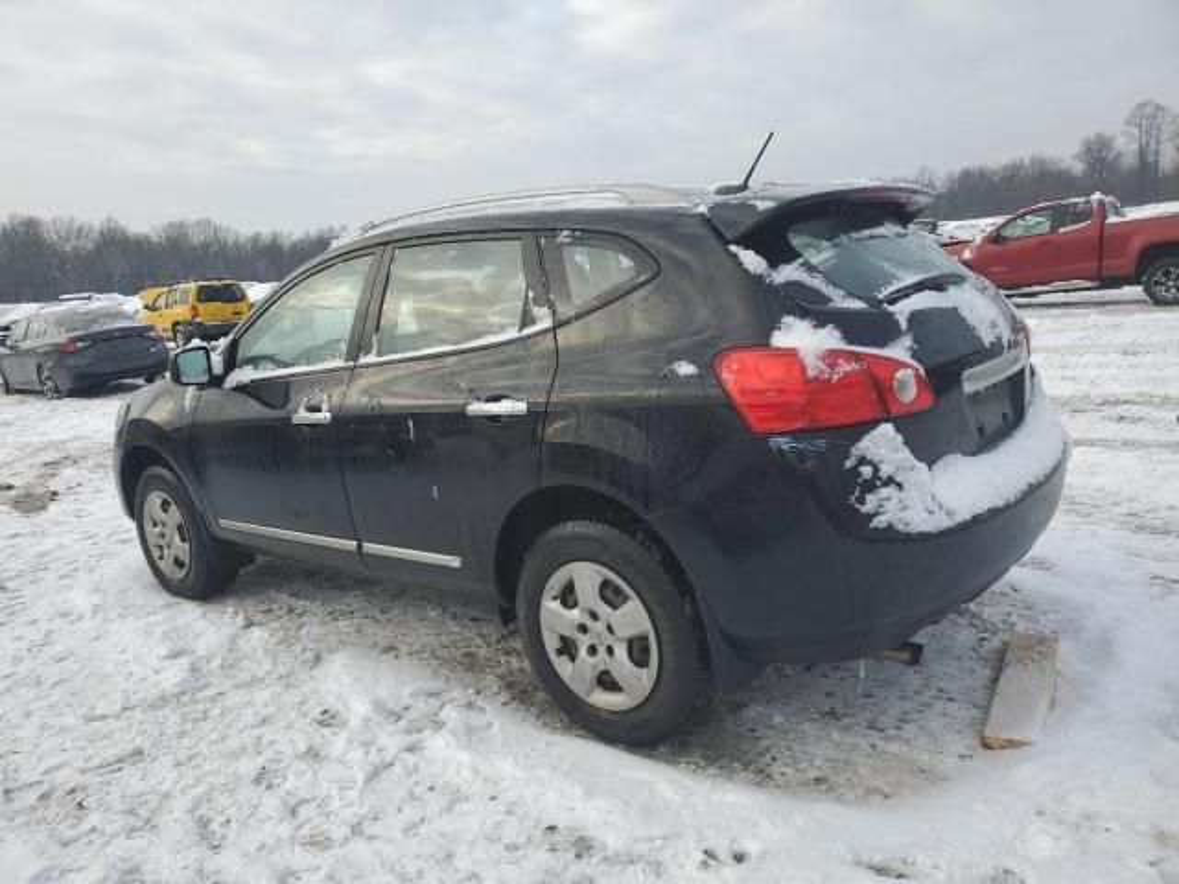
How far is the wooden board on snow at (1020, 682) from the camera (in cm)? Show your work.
Opposite edges: (1039, 631), (1006, 749)
Real span: about 39.9 cm
Apparent span = sqrt((1039 - 1006)^2 + (749 - 631)^2) = 123 px
Focal length: about 890 px
Depth = focal length * real span / apparent span = 890 * 39.9 / 123 = 288.7 cm
